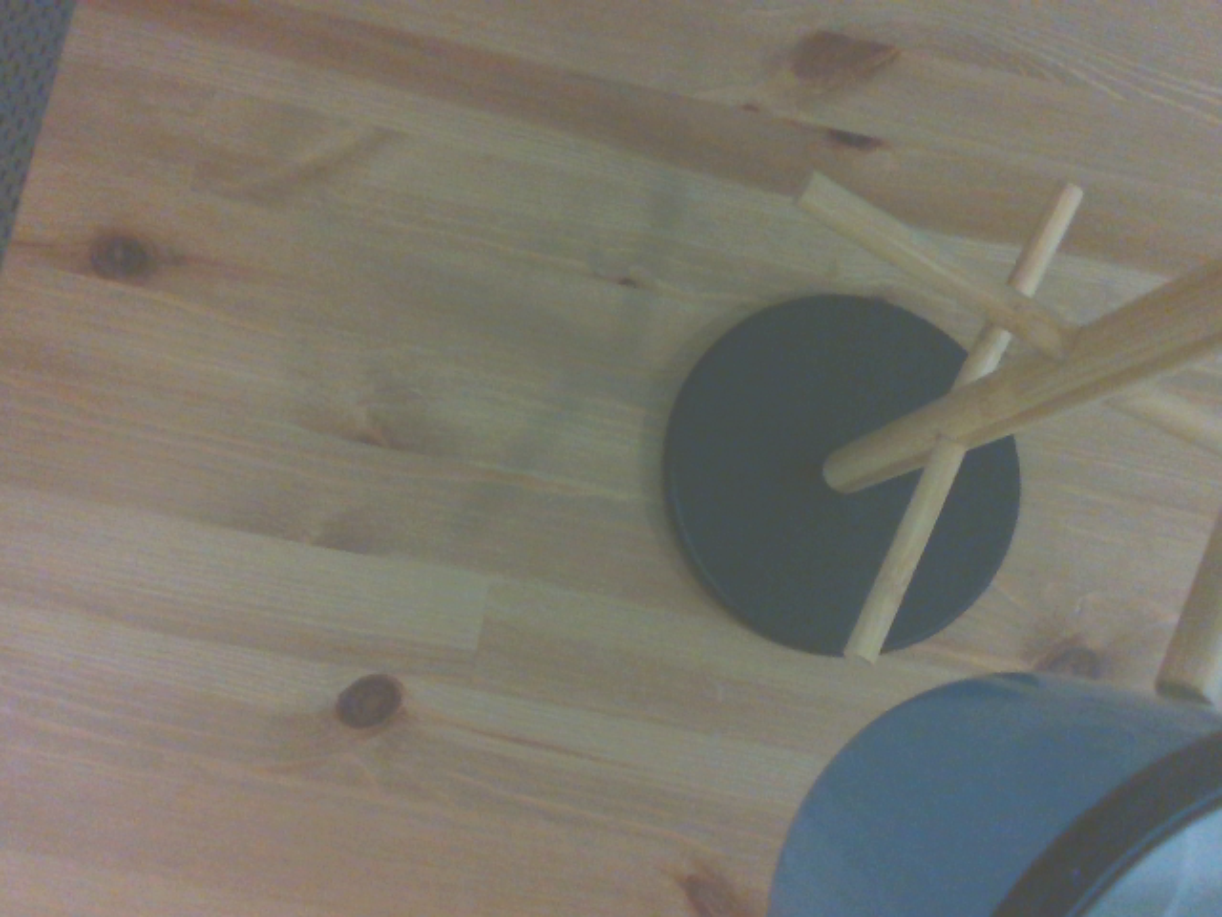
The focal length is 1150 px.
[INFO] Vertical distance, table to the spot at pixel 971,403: 162 mm.
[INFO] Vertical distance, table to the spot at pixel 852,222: 235 mm.
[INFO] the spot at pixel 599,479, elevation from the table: 0 mm.
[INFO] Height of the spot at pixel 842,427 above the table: 15 mm.
